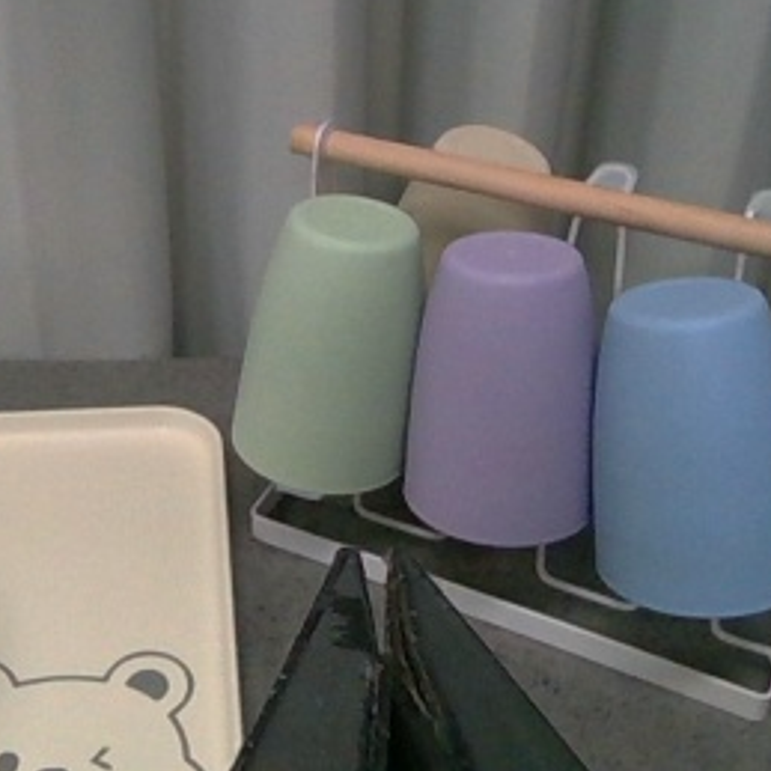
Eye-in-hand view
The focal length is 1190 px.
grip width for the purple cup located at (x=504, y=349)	2.6 in
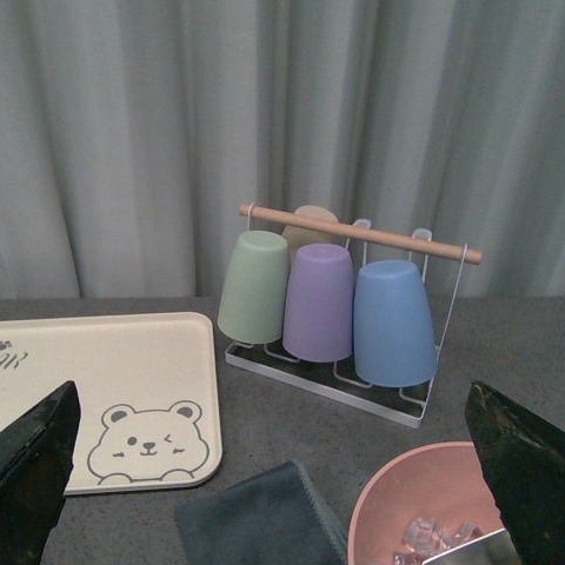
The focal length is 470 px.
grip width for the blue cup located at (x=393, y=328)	2.7 in
